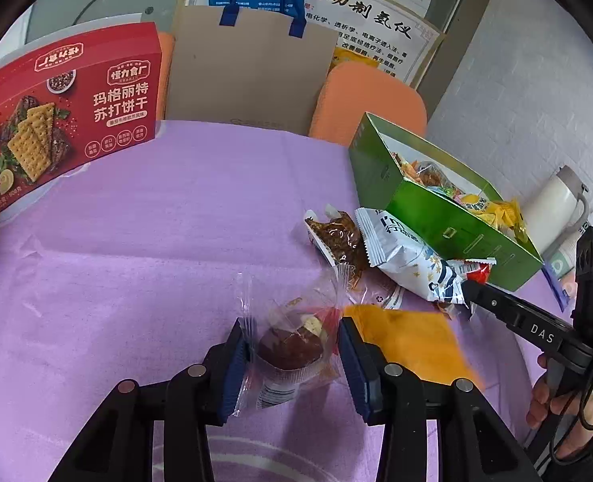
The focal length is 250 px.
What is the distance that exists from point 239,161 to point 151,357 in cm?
20.6

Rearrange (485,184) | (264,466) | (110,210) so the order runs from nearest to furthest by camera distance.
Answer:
(264,466) → (110,210) → (485,184)

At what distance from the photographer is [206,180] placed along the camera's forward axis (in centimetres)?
20.9

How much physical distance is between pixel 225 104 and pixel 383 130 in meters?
0.44

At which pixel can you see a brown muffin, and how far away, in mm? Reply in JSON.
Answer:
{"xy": [291, 347], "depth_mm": 97}

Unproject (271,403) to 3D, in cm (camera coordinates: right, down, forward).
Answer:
(-1.2, 7.9, 10.2)

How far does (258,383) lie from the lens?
0.334ft

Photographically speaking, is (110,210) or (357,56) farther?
(357,56)

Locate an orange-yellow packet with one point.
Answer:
[409, 339]

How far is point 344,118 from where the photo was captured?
56.0 cm

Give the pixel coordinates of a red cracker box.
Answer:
(69, 112)

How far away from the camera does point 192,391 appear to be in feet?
0.20

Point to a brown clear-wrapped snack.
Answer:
(342, 240)

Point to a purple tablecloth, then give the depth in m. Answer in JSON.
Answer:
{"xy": [133, 240], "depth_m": 0.145}

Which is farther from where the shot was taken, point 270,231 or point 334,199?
point 334,199

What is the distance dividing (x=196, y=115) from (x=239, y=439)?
0.69 m

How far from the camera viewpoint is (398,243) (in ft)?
0.49

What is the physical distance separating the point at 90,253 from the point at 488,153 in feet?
3.36

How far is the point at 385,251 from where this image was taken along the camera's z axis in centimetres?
15.4

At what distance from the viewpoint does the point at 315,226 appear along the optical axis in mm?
175

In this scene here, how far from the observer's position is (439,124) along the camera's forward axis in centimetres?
86.2

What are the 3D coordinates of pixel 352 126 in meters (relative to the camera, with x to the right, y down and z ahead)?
(0.143, -0.296, 0.576)
